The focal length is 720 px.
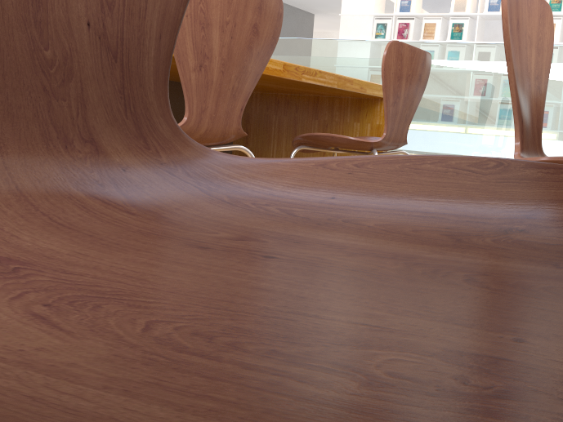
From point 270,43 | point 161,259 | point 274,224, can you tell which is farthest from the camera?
point 270,43

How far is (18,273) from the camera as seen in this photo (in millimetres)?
193

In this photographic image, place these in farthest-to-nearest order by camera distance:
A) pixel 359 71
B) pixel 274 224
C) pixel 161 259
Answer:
1. pixel 359 71
2. pixel 274 224
3. pixel 161 259

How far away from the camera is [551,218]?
0.32 m

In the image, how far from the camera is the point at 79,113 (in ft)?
1.02

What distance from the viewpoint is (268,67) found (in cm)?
210

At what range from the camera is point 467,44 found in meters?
2.84

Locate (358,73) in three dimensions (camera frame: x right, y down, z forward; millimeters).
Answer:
(324, -578, 3048)

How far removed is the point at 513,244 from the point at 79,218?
0.17 m

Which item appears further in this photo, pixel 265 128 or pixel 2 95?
pixel 265 128

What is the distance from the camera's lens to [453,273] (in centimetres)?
24

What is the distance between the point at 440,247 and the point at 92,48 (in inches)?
6.7

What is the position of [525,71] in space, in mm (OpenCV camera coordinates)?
(430, -246, 1256)

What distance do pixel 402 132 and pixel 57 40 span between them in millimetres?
2099

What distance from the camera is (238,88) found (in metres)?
1.50

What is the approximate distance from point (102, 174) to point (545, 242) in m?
0.19

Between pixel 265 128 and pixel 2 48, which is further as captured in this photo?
pixel 265 128

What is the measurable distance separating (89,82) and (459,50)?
272 centimetres

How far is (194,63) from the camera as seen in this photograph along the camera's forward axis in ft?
4.49

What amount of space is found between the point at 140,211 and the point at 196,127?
1.15 metres

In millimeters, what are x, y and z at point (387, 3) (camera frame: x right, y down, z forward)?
(1576, -3075, 10715)

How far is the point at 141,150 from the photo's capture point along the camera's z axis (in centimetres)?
34

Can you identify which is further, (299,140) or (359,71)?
(359,71)
